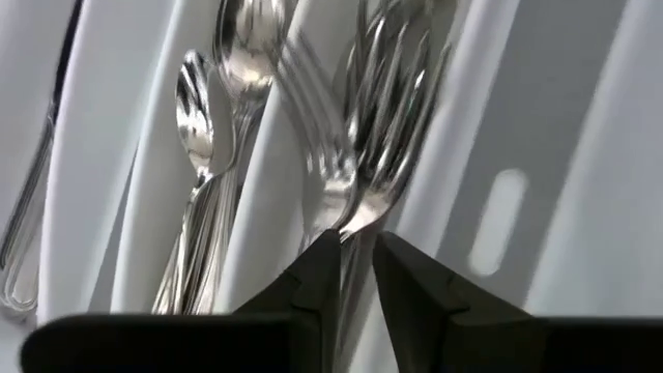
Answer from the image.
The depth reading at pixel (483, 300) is 6.2 centimetres.
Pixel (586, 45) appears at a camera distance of 12.6 centimetres.
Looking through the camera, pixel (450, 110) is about 12.3 centimetres away.
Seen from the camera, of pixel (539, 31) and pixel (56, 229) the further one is pixel (56, 229).
